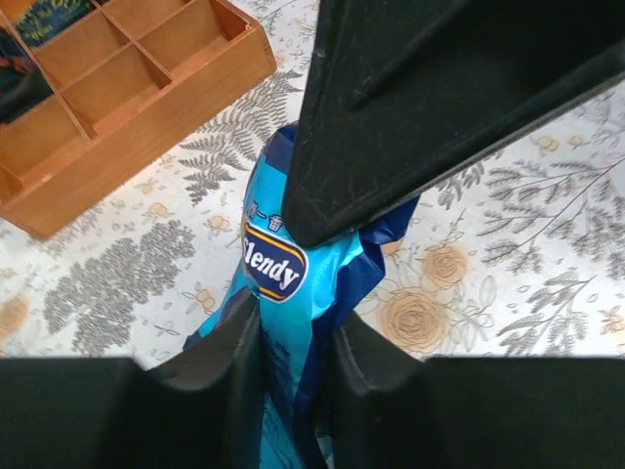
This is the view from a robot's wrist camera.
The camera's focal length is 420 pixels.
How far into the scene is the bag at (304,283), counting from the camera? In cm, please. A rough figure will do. 10 centimeters.
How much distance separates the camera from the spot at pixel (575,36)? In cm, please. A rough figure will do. 6 centimeters.
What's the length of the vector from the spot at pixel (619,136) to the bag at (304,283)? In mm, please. 296 millimeters.
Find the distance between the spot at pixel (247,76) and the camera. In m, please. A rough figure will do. 0.38 meters.
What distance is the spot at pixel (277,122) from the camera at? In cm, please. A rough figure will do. 36 centimeters.
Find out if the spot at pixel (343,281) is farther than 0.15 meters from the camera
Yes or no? No.
